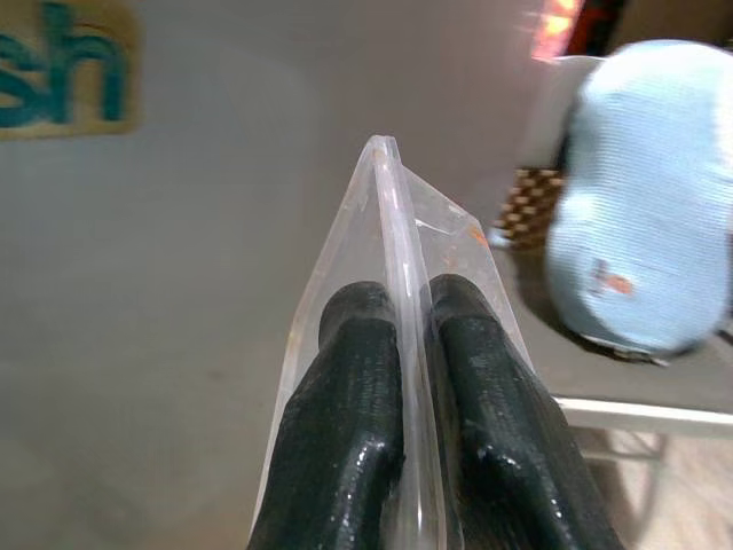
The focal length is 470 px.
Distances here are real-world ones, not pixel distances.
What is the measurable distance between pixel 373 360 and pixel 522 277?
0.71 meters

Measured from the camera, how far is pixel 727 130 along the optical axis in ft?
1.98

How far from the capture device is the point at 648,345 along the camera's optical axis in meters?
0.61

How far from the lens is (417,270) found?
0.308 feet

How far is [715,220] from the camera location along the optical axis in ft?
2.04

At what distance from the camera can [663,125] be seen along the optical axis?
1.996 feet

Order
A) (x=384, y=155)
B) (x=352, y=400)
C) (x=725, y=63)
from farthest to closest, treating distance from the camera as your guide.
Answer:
(x=725, y=63) > (x=384, y=155) > (x=352, y=400)

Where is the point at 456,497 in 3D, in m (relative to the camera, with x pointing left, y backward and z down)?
(-0.013, -0.064, 0.032)

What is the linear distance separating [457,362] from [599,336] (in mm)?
630

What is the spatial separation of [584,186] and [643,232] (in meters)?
0.10

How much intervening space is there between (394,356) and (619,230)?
648mm

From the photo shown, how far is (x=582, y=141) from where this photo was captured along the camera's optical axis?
64.3 centimetres

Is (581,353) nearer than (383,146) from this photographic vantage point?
No

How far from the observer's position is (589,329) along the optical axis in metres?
0.62

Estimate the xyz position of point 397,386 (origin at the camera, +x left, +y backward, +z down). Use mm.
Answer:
(-5, -65, 16)

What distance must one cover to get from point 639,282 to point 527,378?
0.65 metres

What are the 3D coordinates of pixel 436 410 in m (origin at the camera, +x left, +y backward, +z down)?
(-0.011, -0.069, 0.021)

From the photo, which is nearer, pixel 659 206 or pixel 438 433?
pixel 438 433

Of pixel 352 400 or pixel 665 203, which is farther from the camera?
pixel 665 203

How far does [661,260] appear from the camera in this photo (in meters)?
0.62

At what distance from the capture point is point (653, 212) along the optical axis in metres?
0.62

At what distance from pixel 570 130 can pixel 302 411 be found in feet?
2.33

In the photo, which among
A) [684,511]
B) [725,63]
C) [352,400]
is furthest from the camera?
[684,511]
